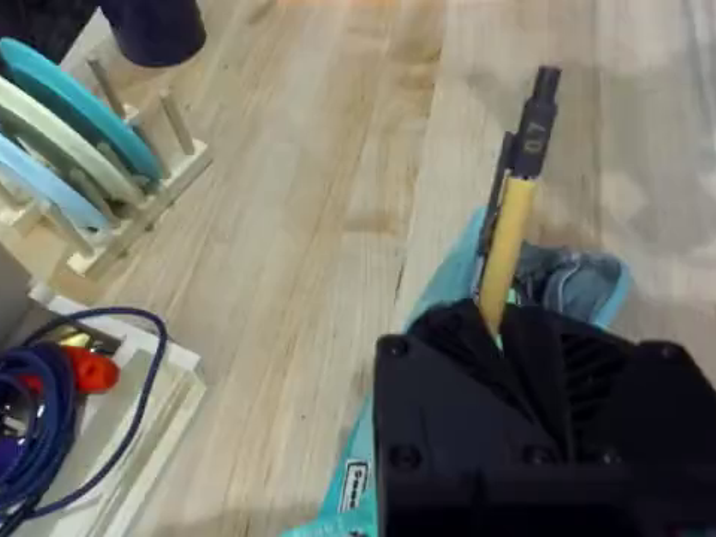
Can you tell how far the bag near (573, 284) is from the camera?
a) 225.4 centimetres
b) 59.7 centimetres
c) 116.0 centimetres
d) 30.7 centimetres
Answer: d
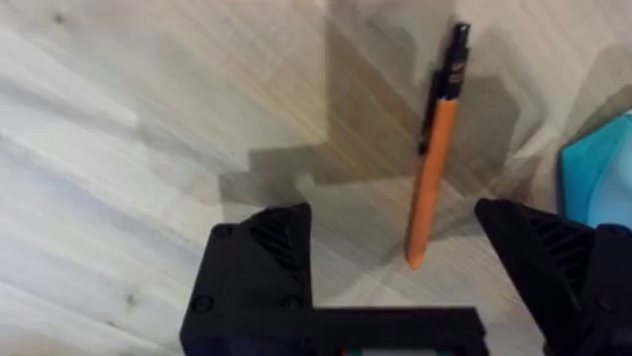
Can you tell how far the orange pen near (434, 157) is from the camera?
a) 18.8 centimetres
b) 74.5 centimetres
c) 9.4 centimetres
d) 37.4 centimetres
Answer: a
